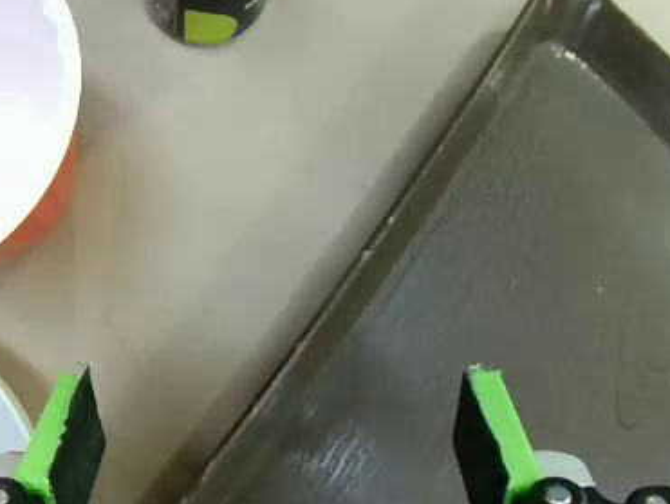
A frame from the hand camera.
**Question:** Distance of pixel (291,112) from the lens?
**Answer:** 26.0 cm.

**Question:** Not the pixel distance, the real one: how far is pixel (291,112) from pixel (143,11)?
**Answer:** 7.5 cm.

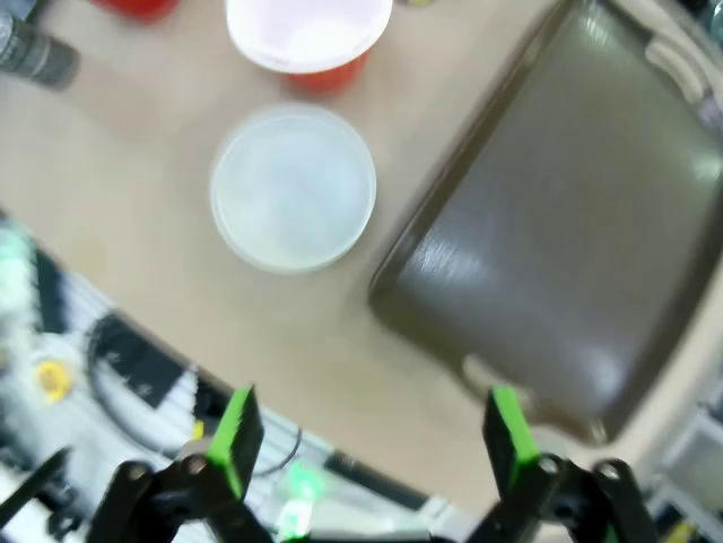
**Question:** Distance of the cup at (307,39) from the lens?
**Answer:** 19.9 cm.

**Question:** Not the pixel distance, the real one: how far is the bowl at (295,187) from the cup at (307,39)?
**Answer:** 13.1 cm.

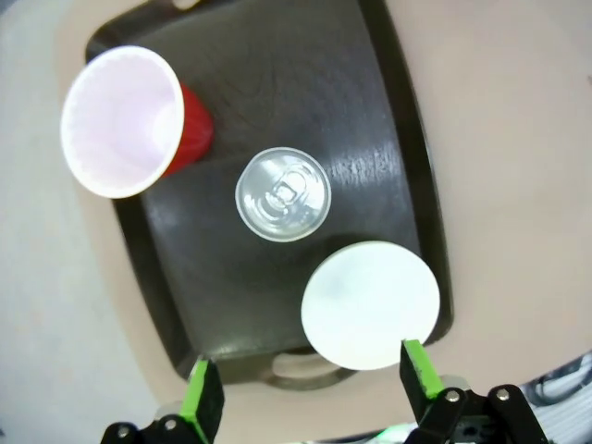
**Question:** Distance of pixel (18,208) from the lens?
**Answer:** 32.0 cm.

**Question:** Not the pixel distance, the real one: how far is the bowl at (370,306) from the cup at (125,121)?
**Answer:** 24.8 cm.

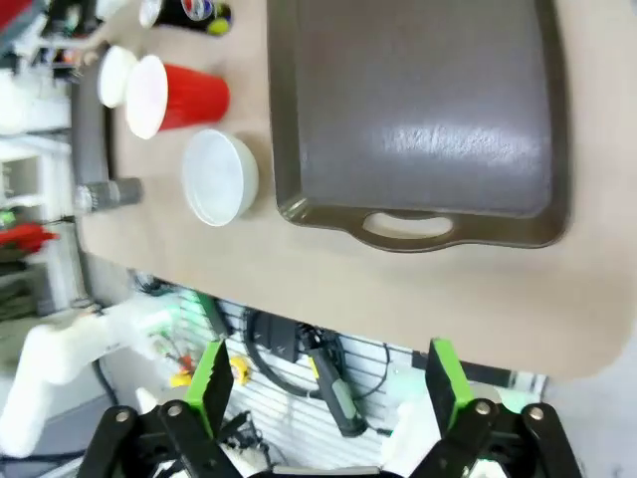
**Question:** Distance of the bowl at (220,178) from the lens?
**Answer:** 44.1 cm.

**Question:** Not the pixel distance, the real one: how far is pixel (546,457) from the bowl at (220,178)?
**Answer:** 44.0 cm.

